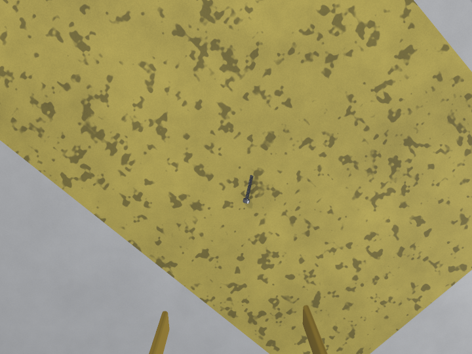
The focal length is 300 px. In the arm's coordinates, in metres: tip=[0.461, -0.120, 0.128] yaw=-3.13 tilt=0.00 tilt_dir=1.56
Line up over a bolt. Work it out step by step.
Bolt: pixel (248, 190)
Going straight down, the gripper lands at: (233, 248)
Error right in the image ≈ 0.015 m
Error up in the image ≈ 0.054 m
Image right, in the arm's axes = (cos(yaw), sin(yaw)) = (cos(-3.13), sin(-3.13)) = (-1.000, -0.012)
Image up, in the arm's axes = (-sin(yaw), cos(yaw)) = (0.012, -1.000)
Move = error right × image right + error up × image up = 0.015 × (-1.000, -0.012) + 0.054 × (0.012, -1.000) = (-0.014, -0.054) m
New position = tip + move = (0.461, -0.120) + (-0.014, -0.054) = (0.447, -0.174) m
Length of the move = √((-0.014)² + (-0.054)²) = 0.056 m
Lined up before the move (within 0.02 m)? 0.056 ≥ 0.02, so no
